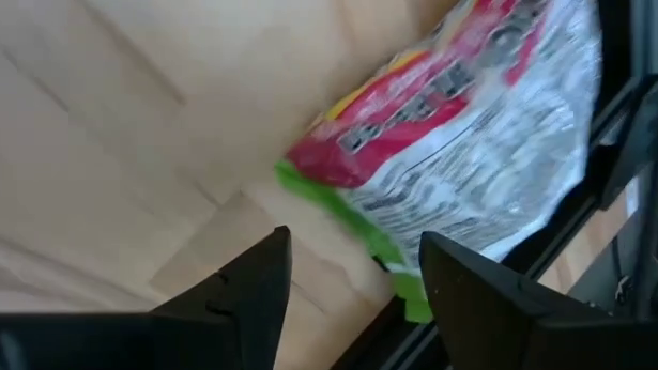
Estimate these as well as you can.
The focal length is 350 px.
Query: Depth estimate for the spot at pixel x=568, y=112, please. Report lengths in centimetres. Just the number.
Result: 13
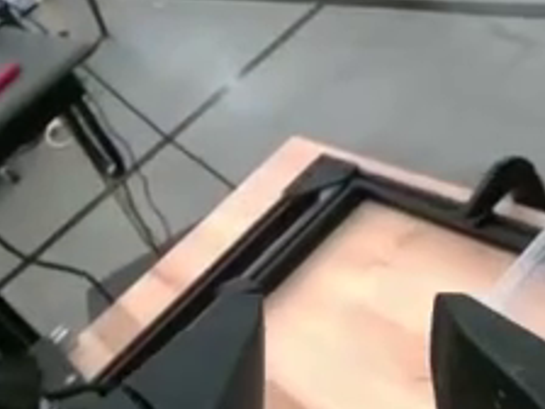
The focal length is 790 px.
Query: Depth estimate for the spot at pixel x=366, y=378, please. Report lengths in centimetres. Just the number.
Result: 60
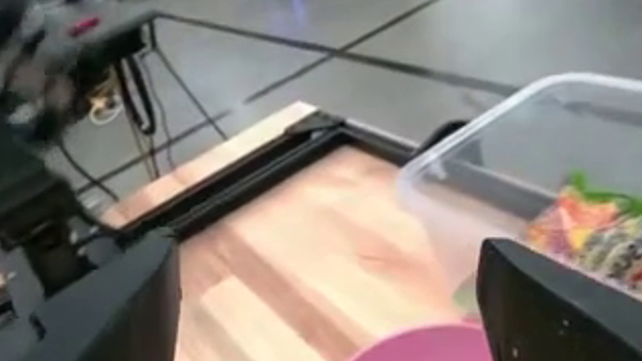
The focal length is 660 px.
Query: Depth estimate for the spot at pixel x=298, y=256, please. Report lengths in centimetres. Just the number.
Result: 67
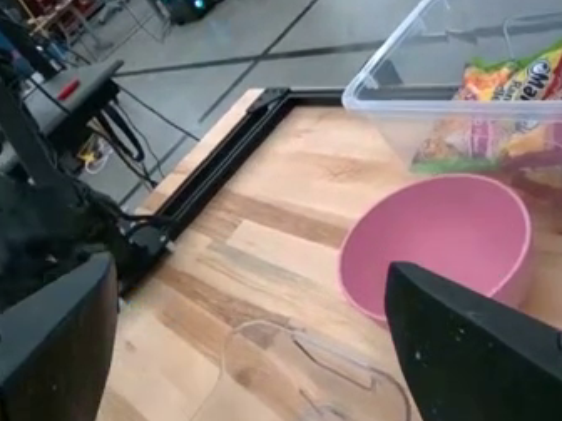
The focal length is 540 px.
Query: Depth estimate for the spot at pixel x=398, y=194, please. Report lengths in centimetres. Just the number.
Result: 51
